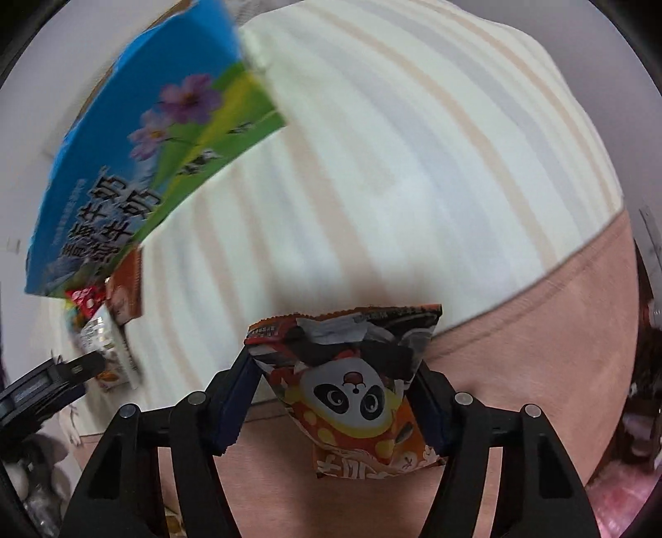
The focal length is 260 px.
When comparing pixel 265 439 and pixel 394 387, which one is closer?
pixel 394 387

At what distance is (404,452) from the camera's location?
0.10 meters

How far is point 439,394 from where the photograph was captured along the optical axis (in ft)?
0.24

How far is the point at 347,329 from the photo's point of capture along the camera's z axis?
0.07 meters

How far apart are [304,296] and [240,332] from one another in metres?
0.06

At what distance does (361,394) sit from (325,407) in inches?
0.65

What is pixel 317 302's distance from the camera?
6.61 inches

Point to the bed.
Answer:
(414, 165)

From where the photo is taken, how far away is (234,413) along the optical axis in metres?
0.07

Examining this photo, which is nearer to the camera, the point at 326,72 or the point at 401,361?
the point at 401,361

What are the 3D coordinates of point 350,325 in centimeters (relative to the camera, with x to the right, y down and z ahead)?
(0.5, 1.2, 7.3)

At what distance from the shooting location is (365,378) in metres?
0.08

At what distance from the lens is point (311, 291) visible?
170 millimetres

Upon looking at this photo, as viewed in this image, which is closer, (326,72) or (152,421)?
(152,421)

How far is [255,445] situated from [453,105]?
346 mm

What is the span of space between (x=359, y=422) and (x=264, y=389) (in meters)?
0.12

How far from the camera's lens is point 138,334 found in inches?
8.29

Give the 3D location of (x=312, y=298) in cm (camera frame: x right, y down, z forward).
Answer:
(-1.4, 0.9, 16.9)
